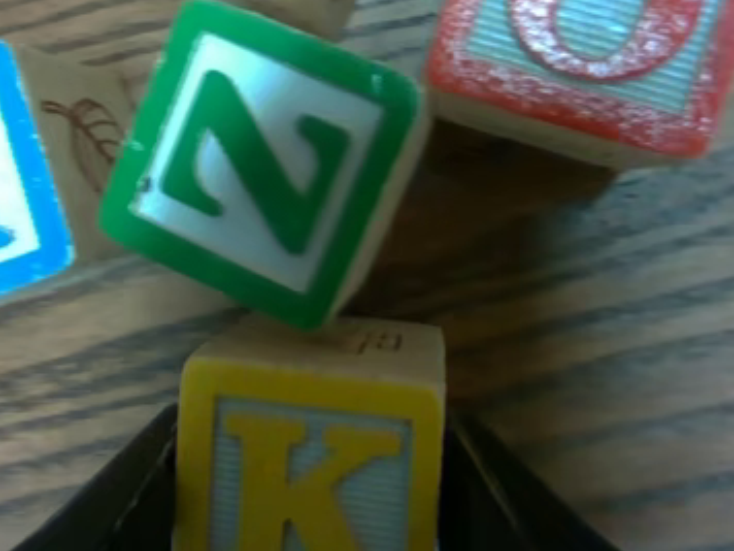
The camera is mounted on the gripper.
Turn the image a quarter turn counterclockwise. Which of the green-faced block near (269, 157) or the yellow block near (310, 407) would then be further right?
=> The yellow block.
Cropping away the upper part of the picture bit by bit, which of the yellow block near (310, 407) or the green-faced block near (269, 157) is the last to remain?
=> The yellow block.
